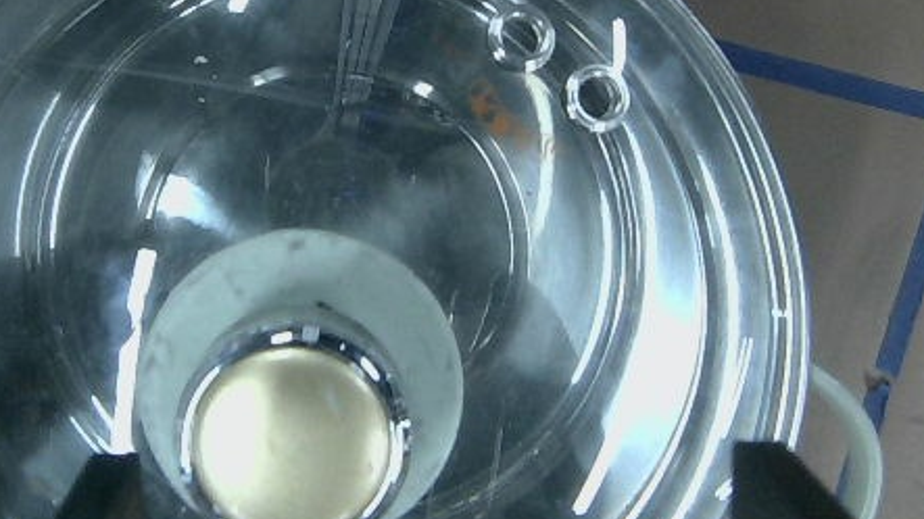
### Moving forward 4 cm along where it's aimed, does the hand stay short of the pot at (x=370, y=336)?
No

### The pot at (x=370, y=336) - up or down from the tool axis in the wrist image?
Up

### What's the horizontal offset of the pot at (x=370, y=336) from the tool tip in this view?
Left: 1.0 cm

